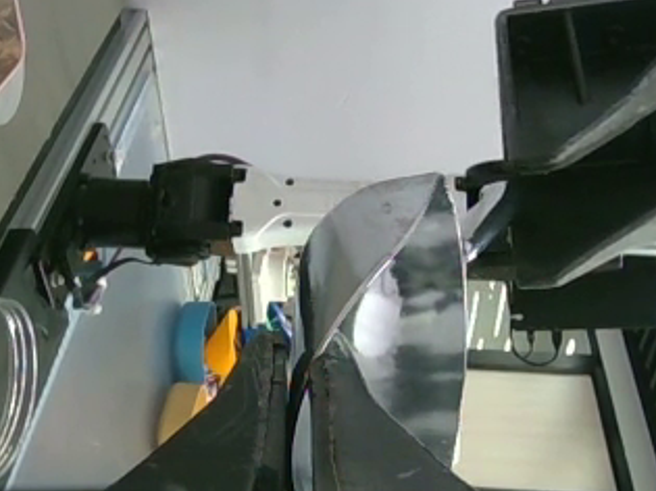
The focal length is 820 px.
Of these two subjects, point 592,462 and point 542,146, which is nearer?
point 542,146

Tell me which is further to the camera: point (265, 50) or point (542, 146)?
point (265, 50)

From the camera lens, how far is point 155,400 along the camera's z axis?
1.03 m

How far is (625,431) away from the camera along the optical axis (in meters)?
3.96

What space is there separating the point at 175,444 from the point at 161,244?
0.60m

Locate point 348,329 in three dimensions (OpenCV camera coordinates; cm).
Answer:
(0.3, 1.5, 14.1)

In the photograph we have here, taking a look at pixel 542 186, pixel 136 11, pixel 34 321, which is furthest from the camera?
pixel 136 11

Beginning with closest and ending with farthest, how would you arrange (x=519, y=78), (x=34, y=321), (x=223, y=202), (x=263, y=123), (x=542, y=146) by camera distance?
(x=542, y=146) < (x=519, y=78) < (x=34, y=321) < (x=223, y=202) < (x=263, y=123)

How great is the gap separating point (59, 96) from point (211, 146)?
0.37 m

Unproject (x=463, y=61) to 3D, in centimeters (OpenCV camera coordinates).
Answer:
(15.4, -21.1, 93.7)

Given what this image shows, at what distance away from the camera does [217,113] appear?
1.01 m

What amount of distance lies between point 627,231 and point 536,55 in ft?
0.21

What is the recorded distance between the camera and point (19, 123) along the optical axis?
601 millimetres

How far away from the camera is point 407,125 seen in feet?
3.29

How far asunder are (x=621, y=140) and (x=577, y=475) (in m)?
4.02

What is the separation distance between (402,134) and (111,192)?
428 millimetres

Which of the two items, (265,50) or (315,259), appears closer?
(315,259)

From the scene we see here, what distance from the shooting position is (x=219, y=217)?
676mm

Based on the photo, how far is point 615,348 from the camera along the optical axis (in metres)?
4.21

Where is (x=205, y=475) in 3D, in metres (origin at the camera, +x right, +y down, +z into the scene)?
(-0.013, 0.023, 0.082)

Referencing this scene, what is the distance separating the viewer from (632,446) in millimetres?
3915

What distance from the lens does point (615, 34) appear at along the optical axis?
0.896ft
